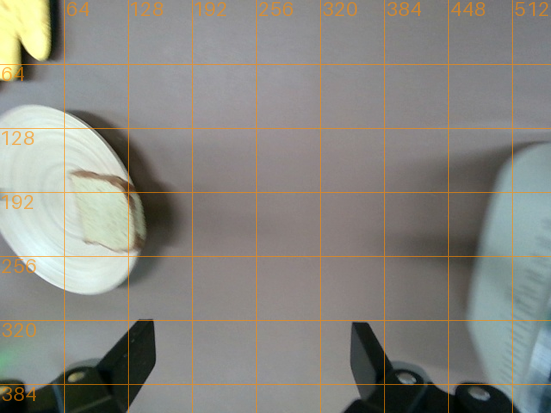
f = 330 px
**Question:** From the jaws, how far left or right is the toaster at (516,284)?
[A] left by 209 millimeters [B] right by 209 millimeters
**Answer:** B

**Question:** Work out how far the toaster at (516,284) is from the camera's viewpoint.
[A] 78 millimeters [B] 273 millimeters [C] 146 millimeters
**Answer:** B

